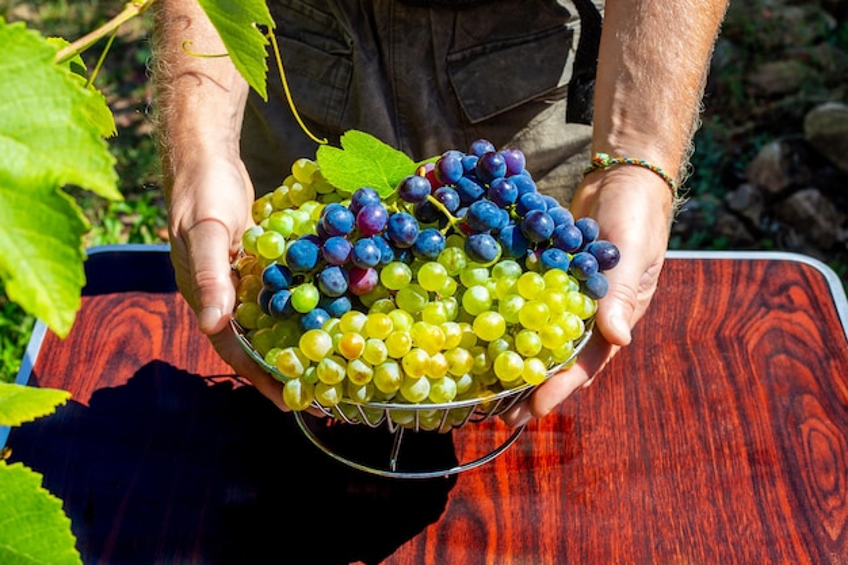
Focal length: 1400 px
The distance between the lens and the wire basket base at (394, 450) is 1044 mm.
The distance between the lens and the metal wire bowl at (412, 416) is 962 mm.
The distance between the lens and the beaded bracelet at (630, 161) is 1136 mm.
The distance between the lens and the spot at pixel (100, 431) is 1103 mm.
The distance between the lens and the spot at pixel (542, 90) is 1342 mm.
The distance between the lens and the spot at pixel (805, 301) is 1214 mm.
